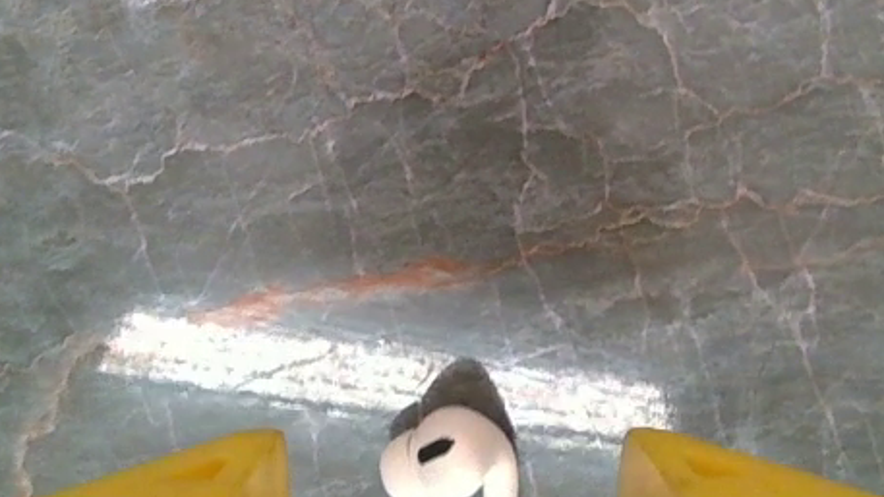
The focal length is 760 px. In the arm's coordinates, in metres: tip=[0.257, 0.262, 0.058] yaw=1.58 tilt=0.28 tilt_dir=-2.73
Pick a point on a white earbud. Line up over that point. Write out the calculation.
White earbud: at (457, 455)
Where the gripper would land: (480, 331)
Error right in the picture ~ -0.002 m
Error up in the picture ~ -0.016 m
Picture right, in the arm's axes = (cos(yaw), sin(yaw)) = (cos(1.58), sin(1.58)) = (-0.009, 1.000)
Picture up, in the arm's axes = (-sin(yaw), cos(yaw)) = (-1.000, -0.009)
Move = error right * picture right + error up * picture up = -0.002 * (-0.009, 1.000) + (-0.016) * (-1.000, -0.009) = (0.016, -0.002) m
New position = tip + move = (0.257, 0.262) + (0.016, -0.002) = (0.273, 0.260) m
Distance to move = sqrt(0.016**2 + (-0.002)**2) = 0.016 m
Lined up to begin with (within 0.02 m)? 0.016 < 0.02, so yes
